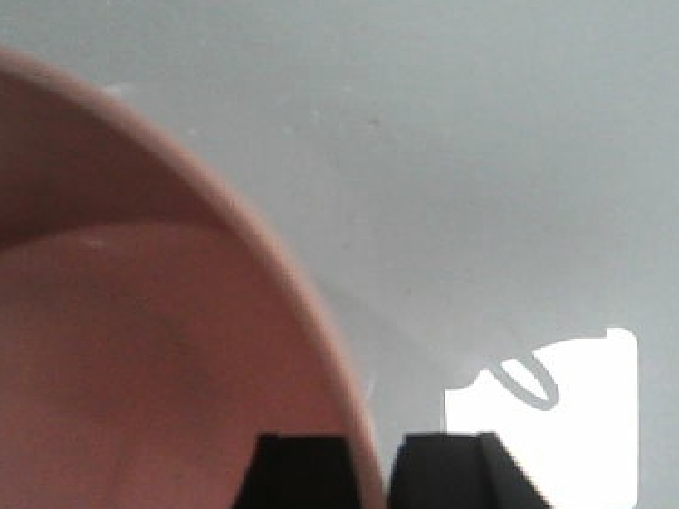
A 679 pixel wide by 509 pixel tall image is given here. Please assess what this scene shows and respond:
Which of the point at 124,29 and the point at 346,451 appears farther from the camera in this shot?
the point at 124,29

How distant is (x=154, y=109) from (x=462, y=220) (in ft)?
0.223

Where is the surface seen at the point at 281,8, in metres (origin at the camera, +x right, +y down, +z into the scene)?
(-0.012, -0.050, 0.183)

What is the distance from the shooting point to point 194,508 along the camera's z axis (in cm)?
17.1

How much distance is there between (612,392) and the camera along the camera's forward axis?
0.192 meters

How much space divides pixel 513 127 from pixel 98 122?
8.3 centimetres

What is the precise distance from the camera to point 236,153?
0.610 feet

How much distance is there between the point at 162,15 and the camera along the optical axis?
7.20 inches

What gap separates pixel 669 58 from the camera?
7.24 inches

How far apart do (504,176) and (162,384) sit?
82 millimetres

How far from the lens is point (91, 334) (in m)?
0.176

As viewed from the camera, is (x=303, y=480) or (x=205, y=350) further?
(x=205, y=350)

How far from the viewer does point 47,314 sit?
0.177 metres

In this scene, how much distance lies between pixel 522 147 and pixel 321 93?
1.71 inches

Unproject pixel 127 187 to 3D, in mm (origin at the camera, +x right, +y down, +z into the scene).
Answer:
(-40, -13, 168)

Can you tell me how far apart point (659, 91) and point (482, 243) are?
48 millimetres

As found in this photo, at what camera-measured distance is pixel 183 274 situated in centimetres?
17.5

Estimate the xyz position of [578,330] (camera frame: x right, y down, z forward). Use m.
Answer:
(0.052, 0.016, 0.191)

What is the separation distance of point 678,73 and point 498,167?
41mm

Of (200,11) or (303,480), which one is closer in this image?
(303,480)

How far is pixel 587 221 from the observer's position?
0.617 feet
